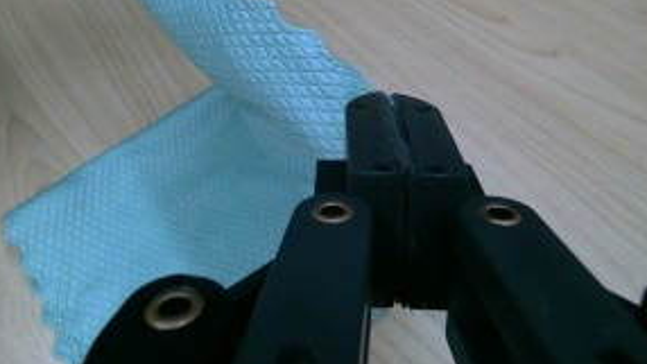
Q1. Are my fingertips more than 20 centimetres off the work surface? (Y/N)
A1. N.

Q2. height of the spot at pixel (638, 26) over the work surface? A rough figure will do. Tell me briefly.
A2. It's 0 centimetres up.

